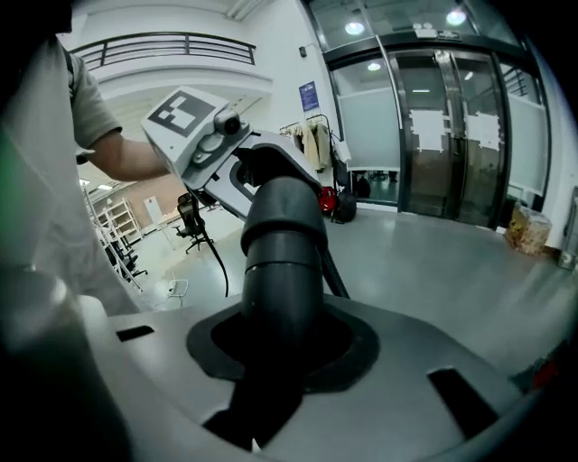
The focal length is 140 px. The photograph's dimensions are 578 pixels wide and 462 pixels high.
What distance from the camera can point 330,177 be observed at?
84.59 inches

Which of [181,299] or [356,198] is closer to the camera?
[181,299]

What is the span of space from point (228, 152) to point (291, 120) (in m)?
2.639

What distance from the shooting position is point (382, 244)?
132.3 cm

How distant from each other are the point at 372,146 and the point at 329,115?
82.6cm

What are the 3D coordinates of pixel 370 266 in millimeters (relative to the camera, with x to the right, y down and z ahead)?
(777, 370, 1106)

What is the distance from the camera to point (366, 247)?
1.343m

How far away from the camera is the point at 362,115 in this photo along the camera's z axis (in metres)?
1.603

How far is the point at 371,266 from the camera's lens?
3.623ft

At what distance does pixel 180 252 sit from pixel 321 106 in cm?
394.2

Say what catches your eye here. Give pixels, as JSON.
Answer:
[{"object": "vacuum cleaner hose", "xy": [282, 244]}]

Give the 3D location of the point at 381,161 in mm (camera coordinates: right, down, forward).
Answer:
(1501, -1008, 1769)

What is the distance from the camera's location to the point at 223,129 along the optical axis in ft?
0.385

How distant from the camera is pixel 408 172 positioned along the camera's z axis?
152.0 cm

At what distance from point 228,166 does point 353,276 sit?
1.235m

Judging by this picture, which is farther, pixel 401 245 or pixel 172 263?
pixel 172 263

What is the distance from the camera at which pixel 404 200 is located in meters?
1.725

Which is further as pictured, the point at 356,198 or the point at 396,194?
the point at 356,198
